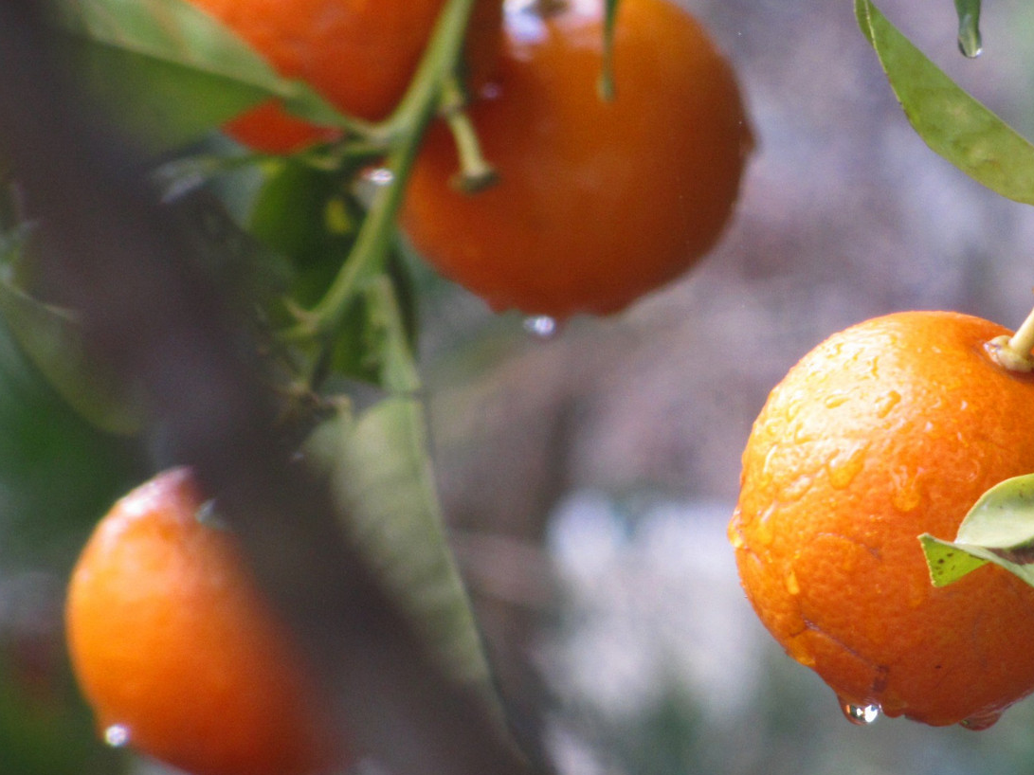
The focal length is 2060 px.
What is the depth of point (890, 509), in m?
0.320
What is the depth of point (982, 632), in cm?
31.9
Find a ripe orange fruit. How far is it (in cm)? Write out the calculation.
Position in the image: (892, 489)
Edge pixels: (892, 314), (922, 721)
Apparent size = sqrt((922 - 892)**2 + (721 - 314)**2) = 408 px
Physical size ~ 6.4 cm
Depth = focal length * physical size / apparent size = 2060 * 6.4 / 408 = 32.3 cm
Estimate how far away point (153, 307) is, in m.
0.193
